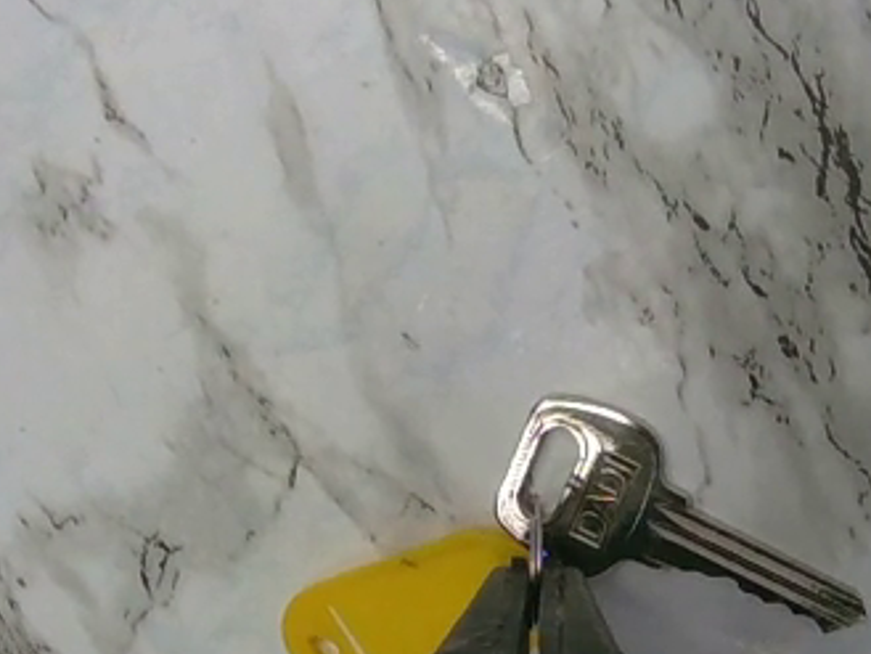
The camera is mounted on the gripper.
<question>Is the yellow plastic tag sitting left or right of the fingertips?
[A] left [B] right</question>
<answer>A</answer>
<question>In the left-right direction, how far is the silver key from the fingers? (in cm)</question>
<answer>right by 1.1 centimetres</answer>
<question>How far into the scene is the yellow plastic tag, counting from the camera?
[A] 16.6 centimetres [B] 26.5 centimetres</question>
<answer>A</answer>
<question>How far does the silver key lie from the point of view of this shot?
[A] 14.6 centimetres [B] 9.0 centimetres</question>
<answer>A</answer>
